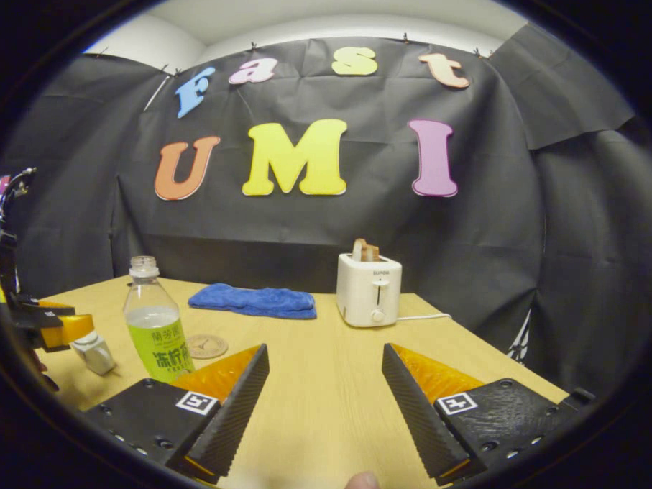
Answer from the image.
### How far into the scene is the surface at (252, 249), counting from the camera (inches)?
29 inches.

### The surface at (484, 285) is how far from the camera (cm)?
60 centimetres.

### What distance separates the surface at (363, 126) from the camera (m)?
0.69 metres.

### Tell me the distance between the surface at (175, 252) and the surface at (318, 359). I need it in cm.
74 centimetres.

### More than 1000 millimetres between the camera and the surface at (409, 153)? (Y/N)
N.

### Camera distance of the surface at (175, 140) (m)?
0.80 metres.

